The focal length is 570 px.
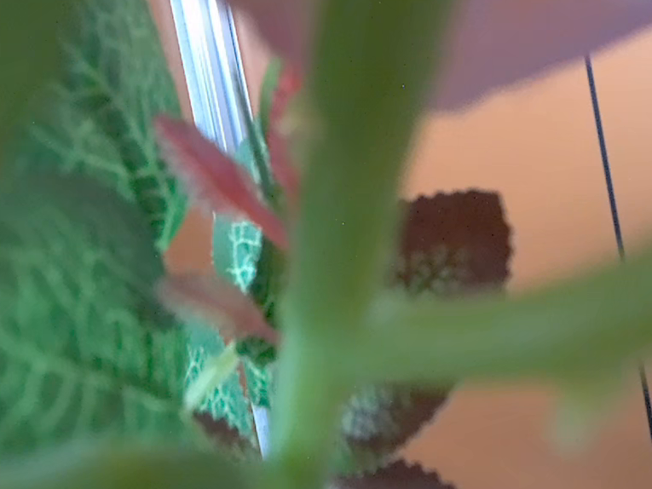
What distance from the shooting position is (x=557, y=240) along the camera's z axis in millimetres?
358

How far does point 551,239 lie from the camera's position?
0.360m

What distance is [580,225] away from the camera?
0.344m

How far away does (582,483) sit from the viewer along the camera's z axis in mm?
390

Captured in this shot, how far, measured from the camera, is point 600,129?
1.054 feet

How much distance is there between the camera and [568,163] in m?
0.339

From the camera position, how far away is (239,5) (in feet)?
0.202

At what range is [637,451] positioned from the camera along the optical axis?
1.177ft
